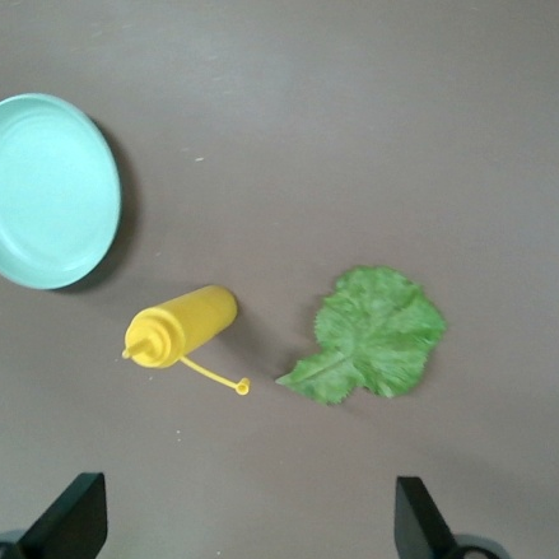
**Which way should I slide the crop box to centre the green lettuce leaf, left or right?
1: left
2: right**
2

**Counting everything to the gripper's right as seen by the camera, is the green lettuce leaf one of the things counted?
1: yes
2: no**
1

